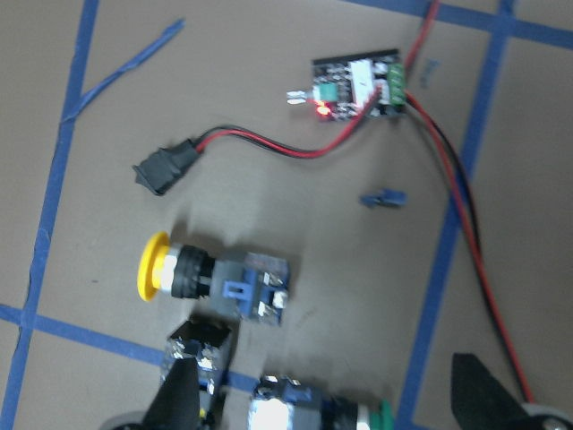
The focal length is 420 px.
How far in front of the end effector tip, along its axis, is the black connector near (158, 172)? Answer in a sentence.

The axial distance from the jaws to the black connector near (158, 172) is 0.088 m.

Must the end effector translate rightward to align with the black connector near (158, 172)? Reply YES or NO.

NO

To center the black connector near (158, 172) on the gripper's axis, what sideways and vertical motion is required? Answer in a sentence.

To center the black connector near (158, 172) on the tool axis, the gripper moves 0.089 m left and 0.073 m up.

